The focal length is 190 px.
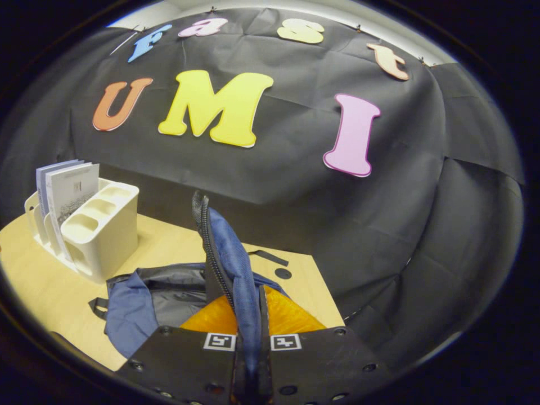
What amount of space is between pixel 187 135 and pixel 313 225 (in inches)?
21.03

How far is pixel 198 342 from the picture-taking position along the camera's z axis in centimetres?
5.1

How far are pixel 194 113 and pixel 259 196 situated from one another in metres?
0.38

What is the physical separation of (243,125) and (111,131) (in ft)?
1.85

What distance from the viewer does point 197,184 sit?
1.808 feet

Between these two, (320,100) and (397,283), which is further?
(397,283)

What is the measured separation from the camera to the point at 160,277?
0.30 metres

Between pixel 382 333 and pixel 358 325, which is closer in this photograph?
pixel 382 333

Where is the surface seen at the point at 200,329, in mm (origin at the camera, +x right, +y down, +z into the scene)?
(-34, 74, 68)

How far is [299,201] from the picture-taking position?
570 mm

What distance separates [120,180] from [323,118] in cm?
76.2

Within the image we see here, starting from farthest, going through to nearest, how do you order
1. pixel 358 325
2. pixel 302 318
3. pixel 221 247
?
pixel 358 325
pixel 221 247
pixel 302 318

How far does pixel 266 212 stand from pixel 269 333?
0.51m

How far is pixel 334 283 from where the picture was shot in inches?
25.33

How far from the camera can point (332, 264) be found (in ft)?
2.10

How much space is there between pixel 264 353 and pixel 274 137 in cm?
55.3

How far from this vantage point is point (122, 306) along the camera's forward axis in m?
0.20

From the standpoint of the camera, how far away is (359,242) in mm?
604

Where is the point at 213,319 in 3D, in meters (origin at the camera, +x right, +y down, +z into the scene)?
(-0.030, 0.074, 0.080)

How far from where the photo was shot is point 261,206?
571mm

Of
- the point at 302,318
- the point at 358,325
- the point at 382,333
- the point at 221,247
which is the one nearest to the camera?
the point at 302,318

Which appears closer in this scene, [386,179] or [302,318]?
[302,318]

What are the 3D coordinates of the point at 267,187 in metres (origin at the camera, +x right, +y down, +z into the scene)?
(-0.007, -0.052, 0.553)
